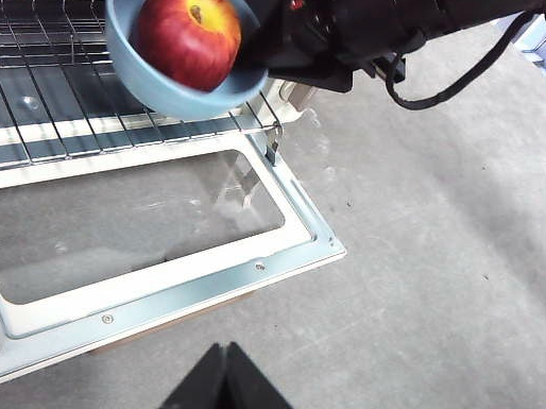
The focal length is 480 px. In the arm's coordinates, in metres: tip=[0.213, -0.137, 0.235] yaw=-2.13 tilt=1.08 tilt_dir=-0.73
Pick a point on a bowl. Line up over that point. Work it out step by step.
Bowl: at (167, 96)
Spot straight below the gripper: below the image
Offset right in the image ≈ -0.015 m
Offset up in the image ≈ 0.213 m
Image right, in the arm's axes = (cos(yaw), sin(yaw)) = (cos(-2.13), sin(-2.13)) = (-0.531, -0.848)
Image up, in the arm's axes = (-sin(yaw), cos(yaw)) = (0.848, -0.531)
Move = offset right × image right + offset up × image up = -0.015 × (-0.531, -0.848) + 0.213 × (0.848, -0.531) = (0.189, -0.100) m
Target = tip + move = (0.213, -0.137) + (0.189, -0.100) = (0.402, -0.237) m
Length of the move = √(0.189² + (-0.100)²) = 0.214 m
Lined up before moving (within 0.02 m)? 0.214 ≥ 0.02, so no
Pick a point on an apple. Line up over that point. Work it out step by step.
Apple: at (188, 23)
Spot straight below the gripper: below the image
Offset right in the image ≈ -0.012 m
Offset up in the image ≈ 0.234 m
Image right, in the arm's axes = (cos(yaw), sin(yaw)) = (cos(-2.13), sin(-2.13)) = (-0.531, -0.848)
Image up, in the arm's axes = (-sin(yaw), cos(yaw)) = (0.848, -0.531)
Move = offset right × image right + offset up × image up = -0.012 × (-0.531, -0.848) + 0.234 × (0.848, -0.531) = (0.205, -0.114) m
Target = tip + move = (0.213, -0.137) + (0.205, -0.114) = (0.418, -0.251) m
Length of the move = √(0.205² + (-0.114)²) = 0.235 m
Lined up before moving (within 0.02 m)? 0.235 ≥ 0.02, so no
